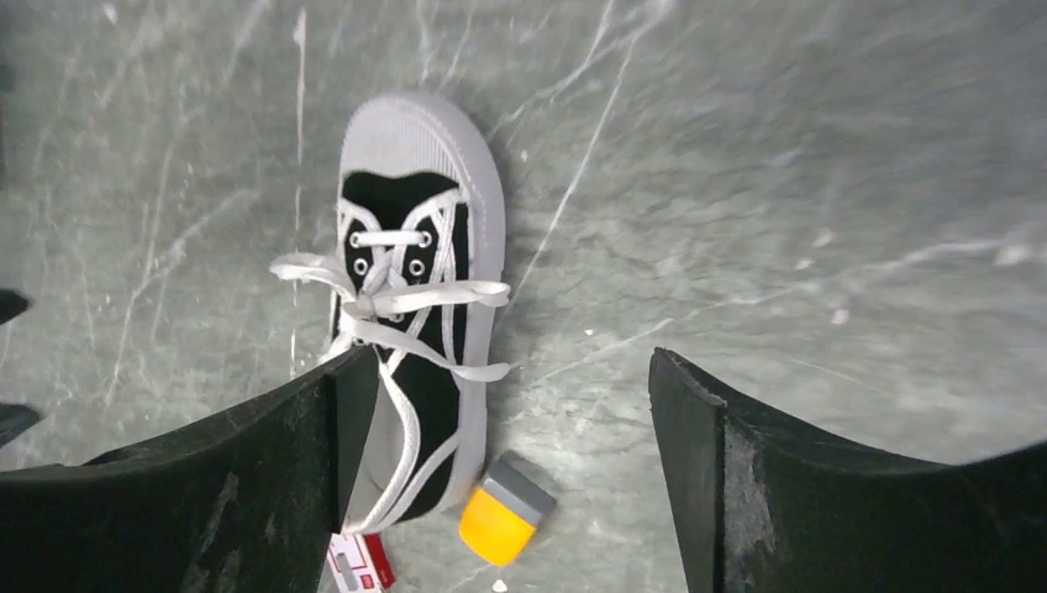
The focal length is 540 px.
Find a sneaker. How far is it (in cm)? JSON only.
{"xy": [412, 271], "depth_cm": 28.7}
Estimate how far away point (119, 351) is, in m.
0.441
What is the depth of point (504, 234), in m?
0.318
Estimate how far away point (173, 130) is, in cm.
39.5
